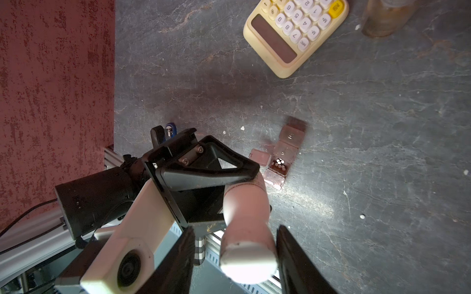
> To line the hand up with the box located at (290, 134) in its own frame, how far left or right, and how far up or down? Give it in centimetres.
10.6 right; 3.3 down
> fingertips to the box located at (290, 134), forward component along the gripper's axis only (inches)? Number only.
8.1
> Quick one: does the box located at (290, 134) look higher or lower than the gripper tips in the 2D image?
higher
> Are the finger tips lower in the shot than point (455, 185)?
yes
